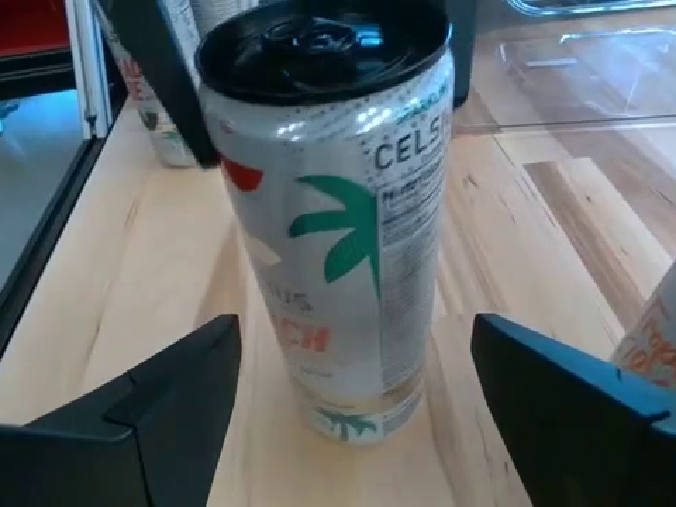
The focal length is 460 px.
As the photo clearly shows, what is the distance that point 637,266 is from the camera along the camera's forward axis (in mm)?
243

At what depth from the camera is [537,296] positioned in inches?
9.27

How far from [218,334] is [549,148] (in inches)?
11.73

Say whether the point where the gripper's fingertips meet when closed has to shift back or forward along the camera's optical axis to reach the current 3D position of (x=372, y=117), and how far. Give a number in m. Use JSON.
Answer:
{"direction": "back", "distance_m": 0.025}

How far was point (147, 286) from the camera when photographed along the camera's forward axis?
26.2cm

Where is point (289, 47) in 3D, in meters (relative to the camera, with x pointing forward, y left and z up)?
(0.095, 0.010, 0.043)

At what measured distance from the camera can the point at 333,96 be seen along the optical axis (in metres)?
0.08

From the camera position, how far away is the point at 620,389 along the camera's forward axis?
6.9cm

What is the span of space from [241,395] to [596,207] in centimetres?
22.9

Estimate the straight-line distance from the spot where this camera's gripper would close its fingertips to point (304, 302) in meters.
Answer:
0.02

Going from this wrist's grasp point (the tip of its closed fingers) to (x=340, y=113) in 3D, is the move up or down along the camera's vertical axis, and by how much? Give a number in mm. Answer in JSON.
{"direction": "up", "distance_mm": 44}

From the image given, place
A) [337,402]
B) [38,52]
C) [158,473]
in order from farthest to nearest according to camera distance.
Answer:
[38,52]
[337,402]
[158,473]

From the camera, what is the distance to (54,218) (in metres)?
0.31

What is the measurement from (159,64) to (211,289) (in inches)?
6.85

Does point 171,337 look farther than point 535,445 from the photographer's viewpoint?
Yes

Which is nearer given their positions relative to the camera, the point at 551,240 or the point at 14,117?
the point at 551,240

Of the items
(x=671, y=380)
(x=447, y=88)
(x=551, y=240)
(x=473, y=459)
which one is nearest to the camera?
(x=447, y=88)

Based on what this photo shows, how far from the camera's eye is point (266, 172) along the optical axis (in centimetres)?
9.1

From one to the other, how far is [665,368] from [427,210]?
81 mm

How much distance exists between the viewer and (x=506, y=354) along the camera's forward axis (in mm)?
91

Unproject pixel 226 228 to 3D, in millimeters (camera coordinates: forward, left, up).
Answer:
(290, 72, 16)

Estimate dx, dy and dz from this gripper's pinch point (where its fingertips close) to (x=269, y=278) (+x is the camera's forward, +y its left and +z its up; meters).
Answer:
(0.008, 0.024, 0.012)

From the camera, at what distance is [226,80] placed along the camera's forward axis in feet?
0.29

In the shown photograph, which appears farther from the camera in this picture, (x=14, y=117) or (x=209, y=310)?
(x=14, y=117)

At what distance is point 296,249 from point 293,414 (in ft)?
0.40

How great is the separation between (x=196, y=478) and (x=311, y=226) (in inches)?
2.09

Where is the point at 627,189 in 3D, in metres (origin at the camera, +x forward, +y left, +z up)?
(0.284, -0.176, 0.039)
